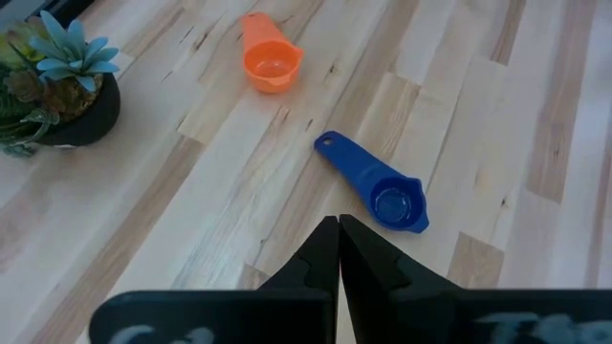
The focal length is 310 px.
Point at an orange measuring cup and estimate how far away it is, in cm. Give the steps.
Pixel: (273, 56)
Edges: (243, 53), (303, 50)
Size in the image = √((303 - 243)² + (53 - 50)²) = 60 px
Physical size ≈ 6.4 cm
Distance from the camera = focal length × physical size / size in the image = 310 × 6.4 / 60 = 33.1 cm
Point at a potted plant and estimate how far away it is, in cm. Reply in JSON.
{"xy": [58, 82], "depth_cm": 23.1}
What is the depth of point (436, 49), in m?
0.386
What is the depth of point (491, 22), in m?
0.410
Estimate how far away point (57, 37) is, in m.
0.235
